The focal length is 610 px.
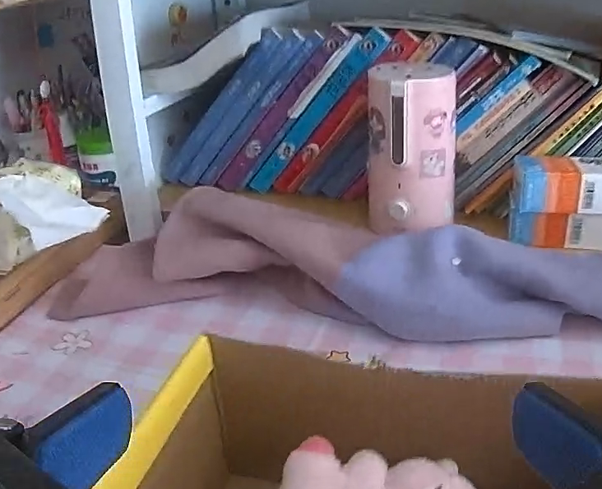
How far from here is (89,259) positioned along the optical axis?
0.694 m

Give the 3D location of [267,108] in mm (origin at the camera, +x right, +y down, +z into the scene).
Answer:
(-38, -153, 680)

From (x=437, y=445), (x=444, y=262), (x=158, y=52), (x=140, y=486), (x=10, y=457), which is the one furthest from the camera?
(x=158, y=52)

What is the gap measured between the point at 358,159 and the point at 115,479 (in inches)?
18.72

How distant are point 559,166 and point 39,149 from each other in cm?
74.2

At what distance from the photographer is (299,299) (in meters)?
0.573

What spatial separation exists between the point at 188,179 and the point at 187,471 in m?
0.477

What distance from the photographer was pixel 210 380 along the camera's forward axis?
352 mm

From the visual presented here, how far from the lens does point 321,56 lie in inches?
24.97

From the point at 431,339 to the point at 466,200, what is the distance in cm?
18.6

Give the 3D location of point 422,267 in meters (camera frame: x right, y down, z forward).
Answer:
(0.101, 0.019, 0.509)

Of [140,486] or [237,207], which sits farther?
[237,207]

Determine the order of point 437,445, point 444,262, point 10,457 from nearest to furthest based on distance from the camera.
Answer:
point 10,457, point 437,445, point 444,262

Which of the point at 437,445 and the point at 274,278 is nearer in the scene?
the point at 437,445

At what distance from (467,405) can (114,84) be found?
19.71 inches

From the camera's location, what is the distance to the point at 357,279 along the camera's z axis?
51.1 cm

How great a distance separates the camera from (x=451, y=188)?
1.908 feet

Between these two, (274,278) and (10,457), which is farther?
(274,278)

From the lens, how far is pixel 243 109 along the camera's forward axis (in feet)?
2.270

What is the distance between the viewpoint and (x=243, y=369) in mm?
347

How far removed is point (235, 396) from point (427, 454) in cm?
11.8

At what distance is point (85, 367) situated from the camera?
1.679ft

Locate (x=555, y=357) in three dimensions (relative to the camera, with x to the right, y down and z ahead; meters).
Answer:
(0.214, 0.095, 0.483)
